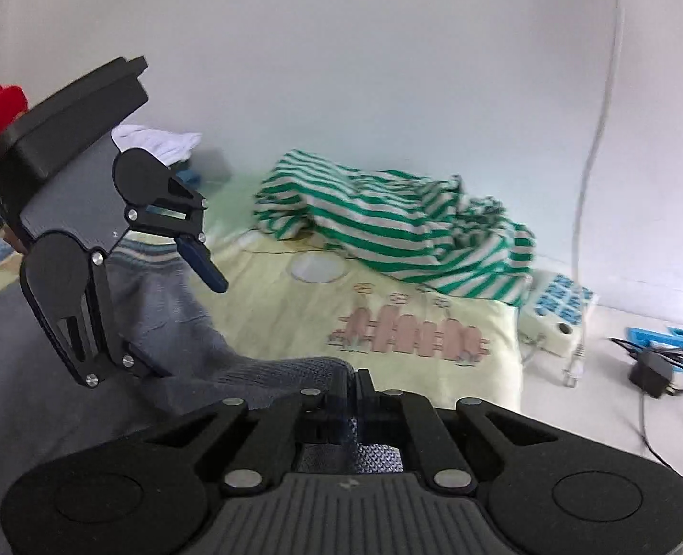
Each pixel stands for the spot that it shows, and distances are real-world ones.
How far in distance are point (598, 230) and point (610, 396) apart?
27.7 cm

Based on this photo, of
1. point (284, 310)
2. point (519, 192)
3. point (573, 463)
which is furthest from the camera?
point (519, 192)

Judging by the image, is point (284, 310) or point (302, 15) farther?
point (302, 15)

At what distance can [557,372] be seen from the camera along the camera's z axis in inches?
15.66

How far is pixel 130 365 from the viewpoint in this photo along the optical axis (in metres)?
0.183

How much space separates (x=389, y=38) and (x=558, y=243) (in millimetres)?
425

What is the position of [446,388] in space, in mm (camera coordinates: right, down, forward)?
(75, 79, 239)

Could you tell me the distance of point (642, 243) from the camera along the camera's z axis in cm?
45.2

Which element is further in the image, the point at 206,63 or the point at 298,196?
the point at 206,63

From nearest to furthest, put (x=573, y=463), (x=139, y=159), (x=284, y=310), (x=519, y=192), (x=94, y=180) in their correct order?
1. (x=573, y=463)
2. (x=94, y=180)
3. (x=139, y=159)
4. (x=284, y=310)
5. (x=519, y=192)

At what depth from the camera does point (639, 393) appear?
347 mm

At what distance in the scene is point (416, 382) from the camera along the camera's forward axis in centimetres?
24.5

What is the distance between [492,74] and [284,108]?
0.335m

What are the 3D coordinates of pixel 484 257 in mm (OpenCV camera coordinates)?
(135, -19, 319)

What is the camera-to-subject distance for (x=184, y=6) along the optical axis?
47.0 cm

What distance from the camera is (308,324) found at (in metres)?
0.305

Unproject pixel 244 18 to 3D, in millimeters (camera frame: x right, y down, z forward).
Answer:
(-166, -437, 468)

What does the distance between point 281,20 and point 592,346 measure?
70.2 centimetres

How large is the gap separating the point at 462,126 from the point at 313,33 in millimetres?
272

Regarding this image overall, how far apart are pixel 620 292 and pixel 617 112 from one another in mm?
328

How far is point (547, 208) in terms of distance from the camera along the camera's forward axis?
0.495 m

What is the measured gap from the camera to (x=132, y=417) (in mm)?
192

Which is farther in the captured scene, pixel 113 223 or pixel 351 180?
pixel 351 180
